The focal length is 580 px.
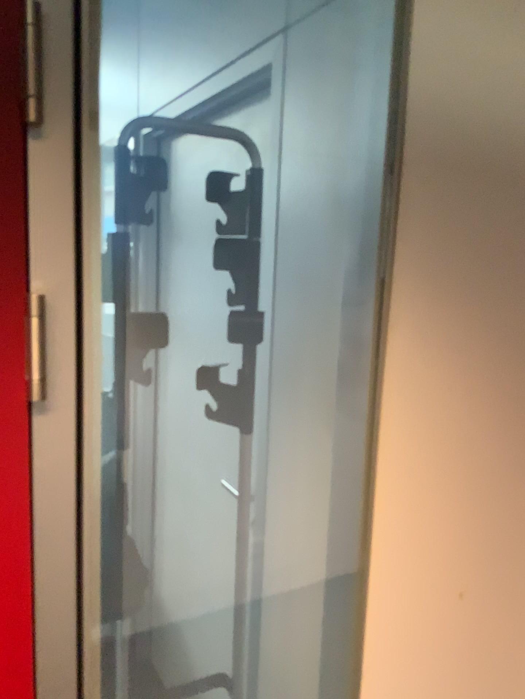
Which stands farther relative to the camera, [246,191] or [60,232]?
[246,191]

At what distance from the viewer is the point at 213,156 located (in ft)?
5.63

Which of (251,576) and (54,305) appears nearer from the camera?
(54,305)

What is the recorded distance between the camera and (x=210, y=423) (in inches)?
70.9

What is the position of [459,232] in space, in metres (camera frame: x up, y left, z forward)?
(0.18, -0.33, 0.97)

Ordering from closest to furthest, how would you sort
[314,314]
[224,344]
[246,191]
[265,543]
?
1. [314,314]
2. [265,543]
3. [246,191]
4. [224,344]

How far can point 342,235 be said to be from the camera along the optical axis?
101cm

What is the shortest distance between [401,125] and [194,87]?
1007 millimetres

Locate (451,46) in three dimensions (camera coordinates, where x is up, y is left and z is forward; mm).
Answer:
(461, -296, 901)

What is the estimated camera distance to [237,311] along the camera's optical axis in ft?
4.67

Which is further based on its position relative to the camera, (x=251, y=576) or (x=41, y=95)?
(x=251, y=576)

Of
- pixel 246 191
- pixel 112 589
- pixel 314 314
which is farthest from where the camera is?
pixel 246 191

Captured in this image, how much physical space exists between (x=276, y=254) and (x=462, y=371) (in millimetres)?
482

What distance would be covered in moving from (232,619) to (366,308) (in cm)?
106

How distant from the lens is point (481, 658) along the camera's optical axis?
116 cm

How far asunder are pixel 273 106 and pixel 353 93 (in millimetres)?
344

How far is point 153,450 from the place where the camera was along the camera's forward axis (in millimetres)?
1931

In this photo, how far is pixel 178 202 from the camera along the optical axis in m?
1.77

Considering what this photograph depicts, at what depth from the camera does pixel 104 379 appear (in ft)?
2.39

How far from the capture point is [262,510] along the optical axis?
1418 millimetres

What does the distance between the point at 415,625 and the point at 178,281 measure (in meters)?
1.11

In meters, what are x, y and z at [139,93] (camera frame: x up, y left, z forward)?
(0.86, 0.42, 1.99)

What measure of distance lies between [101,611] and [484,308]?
821 millimetres
